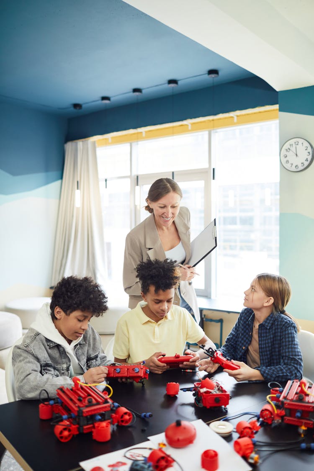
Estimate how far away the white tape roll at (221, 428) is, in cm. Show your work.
Edge pixels: (209, 427), (233, 427)
Physical size ≈ 6.9 cm
Size in the image = 233 - 209 = 24 px
Focal length ≈ 410 px
Distance from the camera = focal length * physical size / size in the image = 410 * 6.9 / 24 = 117.9 cm
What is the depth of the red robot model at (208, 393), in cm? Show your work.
Edge pixels: (180, 390), (226, 390)
Physical size ≈ 15.1 cm
Size in the image = 226 - 180 = 46 px
Distance from the camera = focal length * physical size / size in the image = 410 * 15.1 / 46 = 134.6 cm
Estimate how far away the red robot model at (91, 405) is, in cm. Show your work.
Edge pixels: (55, 436), (112, 390)
Physical size ≈ 21.2 cm
Size in the image = sqrt((112 - 55)^2 + (436 - 390)^2) = 73 px
Distance from the camera = focal length * physical size / size in the image = 410 * 21.2 / 73 = 119.1 cm
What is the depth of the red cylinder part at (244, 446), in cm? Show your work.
Edge pixels: (245, 437), (245, 458)
Physical size ≈ 5.5 cm
Size in the image = 458 - 437 = 21 px
Distance from the camera = focal length * physical size / size in the image = 410 * 5.5 / 21 = 107.4 cm
